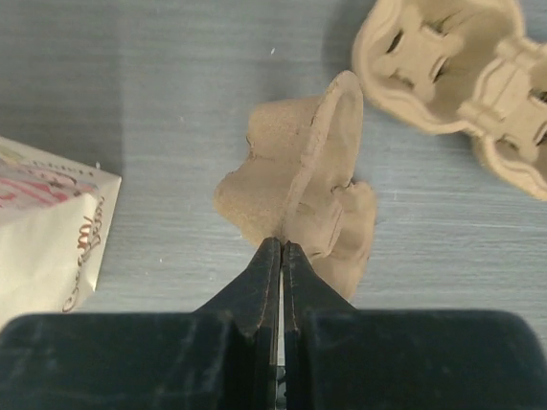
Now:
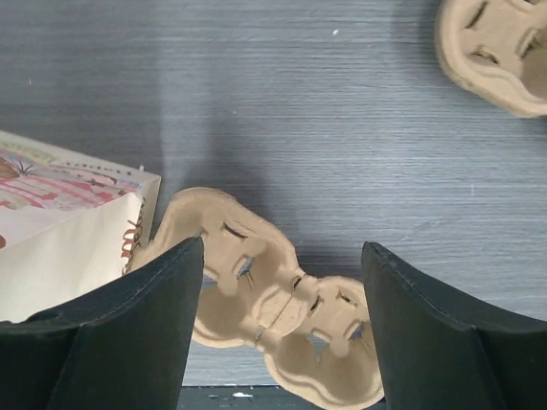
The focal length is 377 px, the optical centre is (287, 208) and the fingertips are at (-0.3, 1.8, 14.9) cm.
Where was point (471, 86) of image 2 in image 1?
[380, 106]
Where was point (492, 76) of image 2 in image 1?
[396, 98]
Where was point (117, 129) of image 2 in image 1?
[76, 131]
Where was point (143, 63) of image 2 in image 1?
[100, 71]
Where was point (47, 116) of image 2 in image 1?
[12, 116]
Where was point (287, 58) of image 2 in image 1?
[228, 73]
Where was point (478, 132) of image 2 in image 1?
[400, 144]
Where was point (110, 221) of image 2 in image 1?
[65, 219]
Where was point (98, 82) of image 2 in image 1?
[59, 87]
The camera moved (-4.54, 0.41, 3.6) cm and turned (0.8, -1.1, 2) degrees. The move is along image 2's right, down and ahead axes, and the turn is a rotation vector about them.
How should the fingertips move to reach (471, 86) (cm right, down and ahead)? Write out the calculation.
Same point in image 1: (380, 106)
Lens distortion: small
Without the rotation = (380, 106) rotated by (-0.8, 1.1, -2) degrees = (384, 108)
Disparity in x = 384 - 471 = -87 px
Pixels from centre = 384 - 287 = 97 px
Depth = (focal length × move right - pixels from centre × move ahead) / disparity = (377 × (-4.54) - 97 × 3.6) / (-87) = (-1711.58 - 349.2) / (-87) = -2060.78 / (-87) = 23.7 cm
Right of the camera = (x - centre x) × depth / focal length = (471 - 287) × 23.7 / 377 = 11.6 cm
Down from the camera = (y - centre y) × depth / focal length = (86 - 208) × 23.7 / 377 = -7.7 cm
Offset = (right, down, depth) - fingertips = (11.6, -7.7, 23.7) - (-0.3, 1.8, 14.9) = (11.9, -9.5, 8.8) cm
Would closing now pinch that exact spot? no
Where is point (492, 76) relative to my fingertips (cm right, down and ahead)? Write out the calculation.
Same point in image 1: (396, 98)
Lens distortion: small
Without the rotation = (396, 98) rotated by (-0.8, 1.1, -2) degrees = (400, 99)
Disparity in x = 400 - 492 = -92 px
Pixels from centre = 400 - 287 = 113 px
Depth = (focal length × move right - pixels from centre × move ahead) / disparity = (377 × (-4.54) - 113 × 3.6) / (-92) = (-1711.58 - 406.8) / (-92) = -2118.38 / (-92) = 23.0 cm
Right of the camera ≈ 12.7 cm
Down from the camera ≈ -8.2 cm
Offset = (right, down, depth) - fingertips = (12.7, -8.2, 23.0) - (-0.3, 1.8, 14.9) = (13.0, -10.0, 8.1) cm
Would closing now pinch that exact spot? no
